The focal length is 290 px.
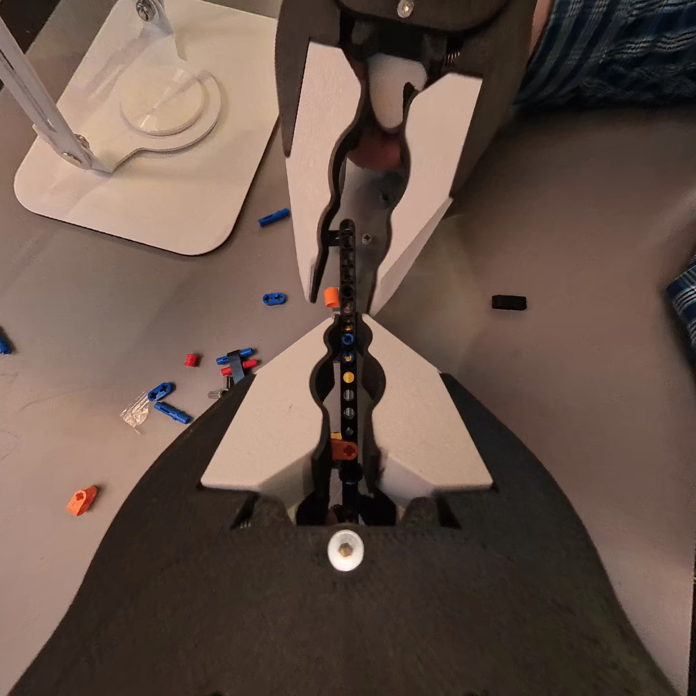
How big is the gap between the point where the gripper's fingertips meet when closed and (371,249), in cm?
8.9

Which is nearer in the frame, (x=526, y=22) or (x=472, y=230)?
(x=526, y=22)

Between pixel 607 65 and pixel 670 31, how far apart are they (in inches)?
1.17

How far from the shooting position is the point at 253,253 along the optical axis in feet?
0.705

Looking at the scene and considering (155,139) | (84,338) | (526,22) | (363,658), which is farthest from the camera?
(155,139)

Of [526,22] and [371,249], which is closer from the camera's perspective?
[526,22]

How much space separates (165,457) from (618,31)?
327mm

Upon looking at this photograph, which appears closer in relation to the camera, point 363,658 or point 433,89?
point 363,658

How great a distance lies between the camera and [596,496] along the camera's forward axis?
7.39 inches

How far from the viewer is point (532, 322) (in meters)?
0.209

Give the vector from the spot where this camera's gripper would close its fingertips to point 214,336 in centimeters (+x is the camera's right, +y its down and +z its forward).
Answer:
(-9.3, 0.7, 5.1)

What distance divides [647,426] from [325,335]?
0.233 m

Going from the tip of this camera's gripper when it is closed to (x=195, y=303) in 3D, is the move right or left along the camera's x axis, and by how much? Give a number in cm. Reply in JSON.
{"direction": "left", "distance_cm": 10.8}

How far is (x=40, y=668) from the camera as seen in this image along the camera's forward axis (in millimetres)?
41

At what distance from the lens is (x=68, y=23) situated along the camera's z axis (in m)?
0.250

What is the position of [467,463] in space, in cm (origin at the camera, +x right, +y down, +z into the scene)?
(2.8, 2.7, 6.8)

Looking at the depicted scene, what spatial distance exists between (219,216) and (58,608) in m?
0.264

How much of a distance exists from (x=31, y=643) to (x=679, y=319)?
463 mm

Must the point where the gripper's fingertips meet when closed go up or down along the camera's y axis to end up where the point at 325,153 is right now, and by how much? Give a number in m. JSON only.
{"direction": "up", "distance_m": 0.068}

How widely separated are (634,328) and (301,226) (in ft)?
0.794

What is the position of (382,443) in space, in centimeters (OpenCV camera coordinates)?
(0.9, 2.3, 7.2)

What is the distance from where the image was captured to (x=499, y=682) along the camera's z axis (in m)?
0.037

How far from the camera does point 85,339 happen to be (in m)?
0.200

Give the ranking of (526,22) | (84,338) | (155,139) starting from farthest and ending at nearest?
(155,139), (84,338), (526,22)

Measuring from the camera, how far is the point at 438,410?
81 millimetres

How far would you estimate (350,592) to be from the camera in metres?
0.044

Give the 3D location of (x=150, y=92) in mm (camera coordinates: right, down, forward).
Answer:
(-152, -196, 224)
